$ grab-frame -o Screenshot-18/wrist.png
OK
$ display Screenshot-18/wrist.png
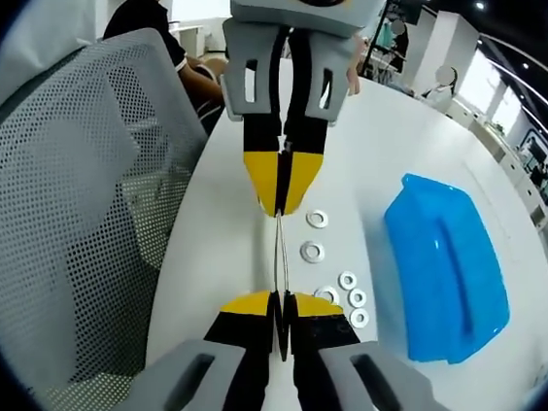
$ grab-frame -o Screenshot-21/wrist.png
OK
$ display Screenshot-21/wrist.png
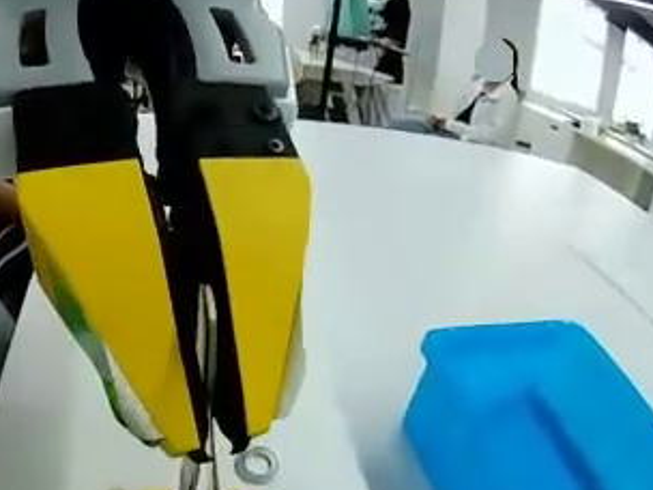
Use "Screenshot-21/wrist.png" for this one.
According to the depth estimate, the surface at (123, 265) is 6.0 cm from the camera.
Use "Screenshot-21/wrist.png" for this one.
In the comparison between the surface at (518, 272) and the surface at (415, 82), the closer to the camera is the surface at (518, 272).
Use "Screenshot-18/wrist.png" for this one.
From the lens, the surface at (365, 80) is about 60.8 cm away.
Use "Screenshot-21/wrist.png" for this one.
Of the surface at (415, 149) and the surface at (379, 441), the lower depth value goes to the surface at (379, 441).
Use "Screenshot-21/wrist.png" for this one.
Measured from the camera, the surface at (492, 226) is 51.0 cm away.
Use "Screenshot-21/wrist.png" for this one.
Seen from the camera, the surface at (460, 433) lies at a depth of 17.0 cm.
